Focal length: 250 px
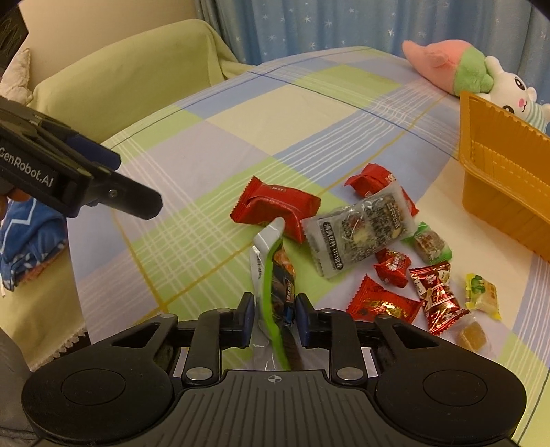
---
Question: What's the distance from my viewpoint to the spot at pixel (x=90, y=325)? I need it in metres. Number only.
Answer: 0.171

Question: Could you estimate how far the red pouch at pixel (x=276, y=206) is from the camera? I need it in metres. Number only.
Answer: 0.188

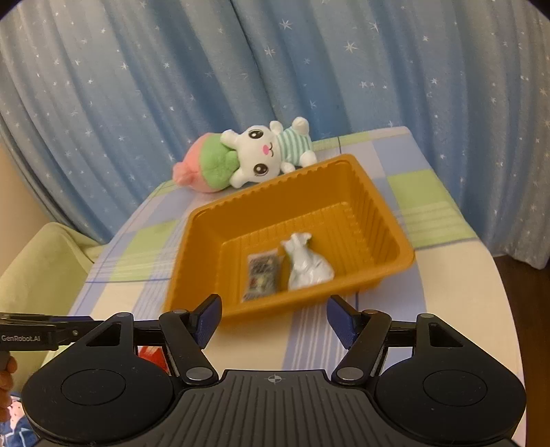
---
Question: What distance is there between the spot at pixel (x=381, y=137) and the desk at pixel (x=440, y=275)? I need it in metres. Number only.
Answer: 0.396

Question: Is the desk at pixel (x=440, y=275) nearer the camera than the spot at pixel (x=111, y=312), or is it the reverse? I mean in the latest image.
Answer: desk at pixel (x=440, y=275)

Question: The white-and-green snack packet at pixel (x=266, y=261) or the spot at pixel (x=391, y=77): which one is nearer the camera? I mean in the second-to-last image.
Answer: white-and-green snack packet at pixel (x=266, y=261)

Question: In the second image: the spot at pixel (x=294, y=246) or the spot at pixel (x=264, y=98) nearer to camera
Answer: spot at pixel (x=294, y=246)

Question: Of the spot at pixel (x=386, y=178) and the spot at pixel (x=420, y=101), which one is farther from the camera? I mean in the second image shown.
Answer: spot at pixel (x=420, y=101)

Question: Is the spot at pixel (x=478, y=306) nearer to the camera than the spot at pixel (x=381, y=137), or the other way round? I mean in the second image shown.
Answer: spot at pixel (x=478, y=306)

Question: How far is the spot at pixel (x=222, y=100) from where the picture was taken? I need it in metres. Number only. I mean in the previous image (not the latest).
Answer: 0.382

